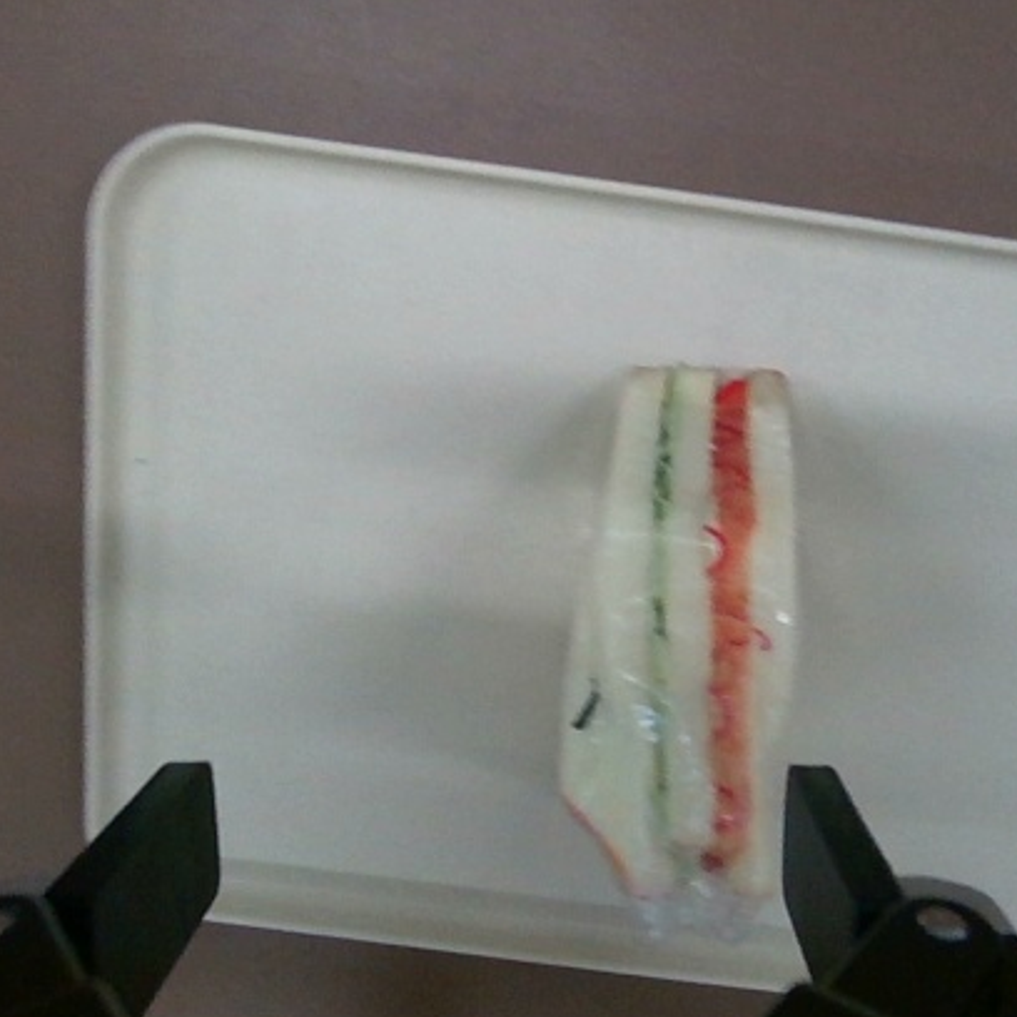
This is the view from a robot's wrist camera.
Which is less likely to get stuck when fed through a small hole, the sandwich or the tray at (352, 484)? The sandwich.
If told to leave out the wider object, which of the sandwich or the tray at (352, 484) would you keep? The sandwich.
